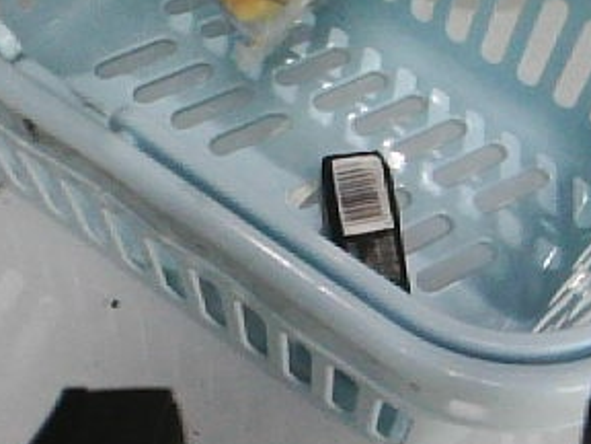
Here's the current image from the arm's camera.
Find the depth of the spot at pixel <577, 210>. Give it in meters.
Answer:
0.440
Tell me if the spot at pixel <198, 385> is beyond 0.2 m from the camera.
Answer:
yes
Determine whether the spot at pixel <553, 253> is positioned at a distance of less than 0.3 m from the camera.
Answer:
no
Camera-to-spot at pixel <450, 107> range (meters)?
Answer:
0.462
